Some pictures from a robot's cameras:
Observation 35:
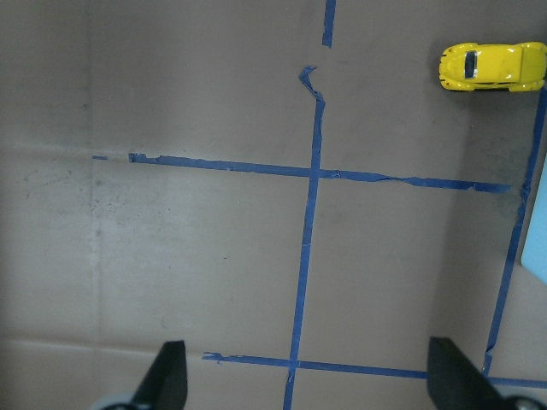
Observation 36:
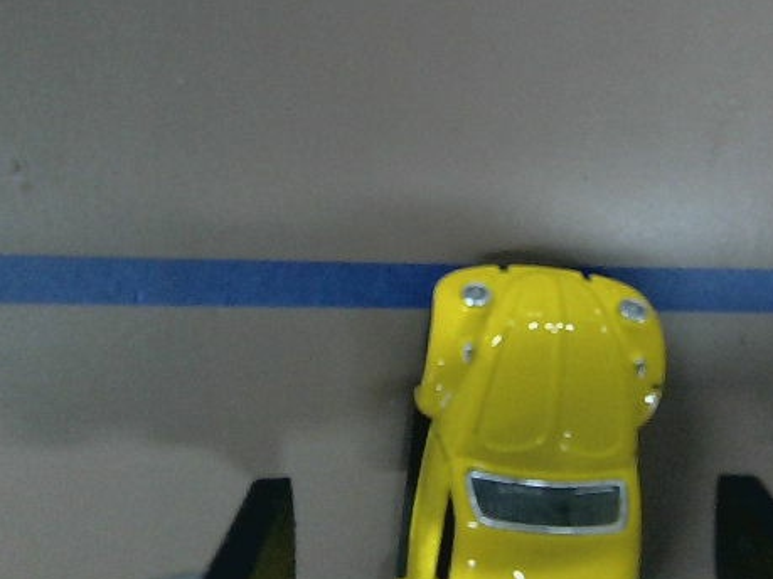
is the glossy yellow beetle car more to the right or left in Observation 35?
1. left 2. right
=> 2
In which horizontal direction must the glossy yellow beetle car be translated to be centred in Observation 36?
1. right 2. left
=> 2
